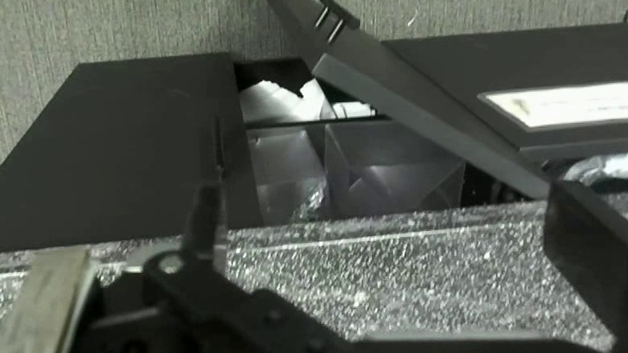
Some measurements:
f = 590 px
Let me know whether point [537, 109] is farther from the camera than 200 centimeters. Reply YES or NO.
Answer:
NO.
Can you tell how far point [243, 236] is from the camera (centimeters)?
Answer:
From the lens, point [243, 236] is about 51.7 centimeters away.
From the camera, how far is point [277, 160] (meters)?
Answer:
From where the picture was taken, point [277, 160] is about 0.829 meters away.
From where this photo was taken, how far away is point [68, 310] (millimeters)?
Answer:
The range from the camera to point [68, 310] is 100 millimeters.
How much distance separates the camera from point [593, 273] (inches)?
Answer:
The camera is separated from point [593, 273] by 5.7 inches.
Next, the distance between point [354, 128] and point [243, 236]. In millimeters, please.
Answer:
Point [354, 128] and point [243, 236] sit about 390 millimeters from each other.
